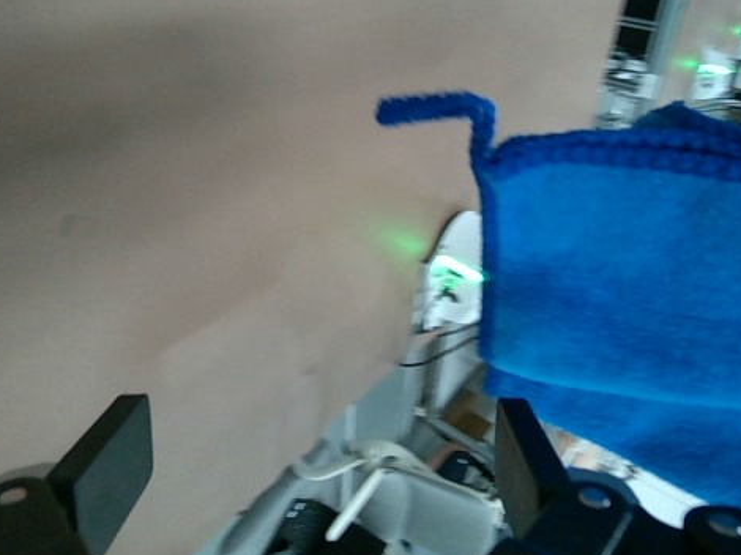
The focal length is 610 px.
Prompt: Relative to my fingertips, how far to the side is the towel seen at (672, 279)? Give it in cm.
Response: 9.3 cm to the right

